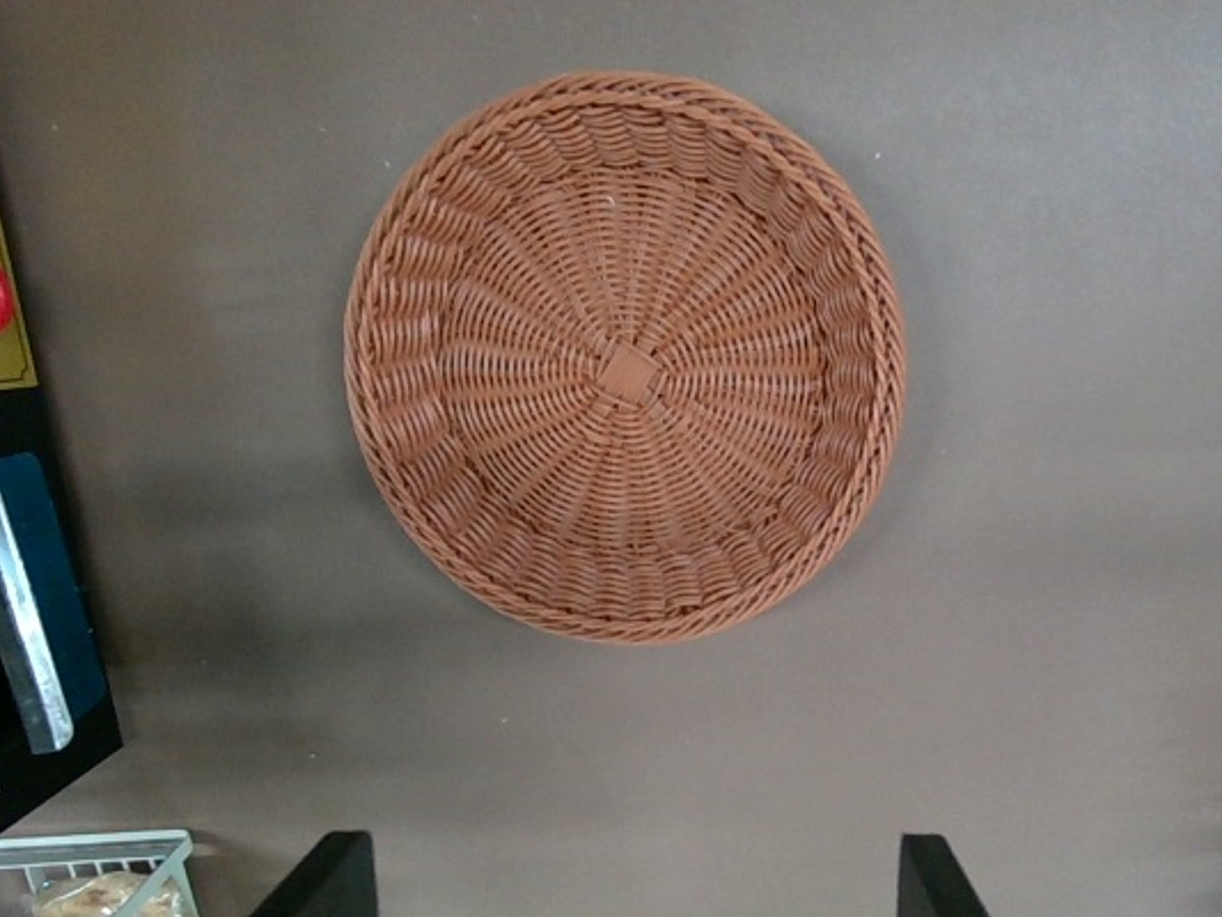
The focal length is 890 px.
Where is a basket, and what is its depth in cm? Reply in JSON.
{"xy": [624, 326], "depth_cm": 49.1}
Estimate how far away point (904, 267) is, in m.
0.493
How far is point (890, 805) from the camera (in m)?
0.601
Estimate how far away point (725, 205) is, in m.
0.474
